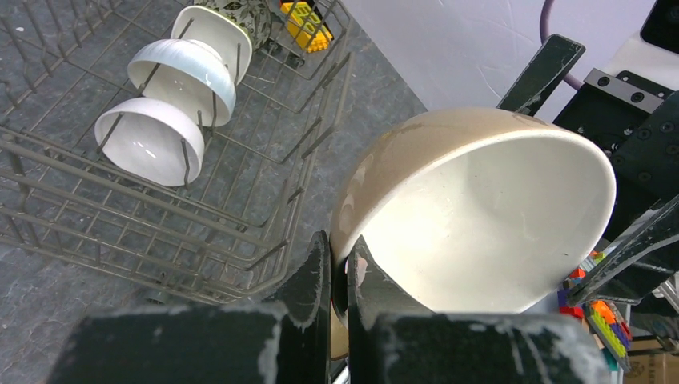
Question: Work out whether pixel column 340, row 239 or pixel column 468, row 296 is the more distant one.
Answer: pixel column 468, row 296

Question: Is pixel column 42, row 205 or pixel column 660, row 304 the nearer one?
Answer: pixel column 42, row 205

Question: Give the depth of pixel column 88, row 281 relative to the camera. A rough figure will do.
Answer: 36 cm

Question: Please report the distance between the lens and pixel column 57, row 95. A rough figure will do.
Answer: 42 cm

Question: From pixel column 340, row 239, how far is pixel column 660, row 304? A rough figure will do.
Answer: 153 cm

